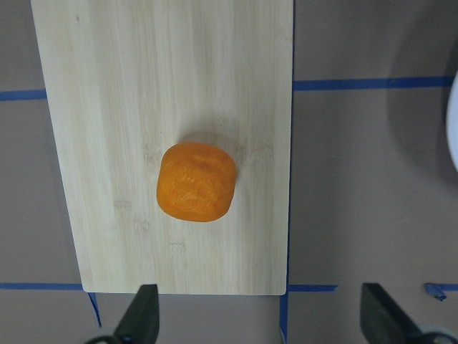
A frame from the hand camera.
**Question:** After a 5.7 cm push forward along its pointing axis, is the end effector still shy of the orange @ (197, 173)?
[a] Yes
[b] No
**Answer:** a

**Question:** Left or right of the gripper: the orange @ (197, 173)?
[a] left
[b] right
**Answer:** a

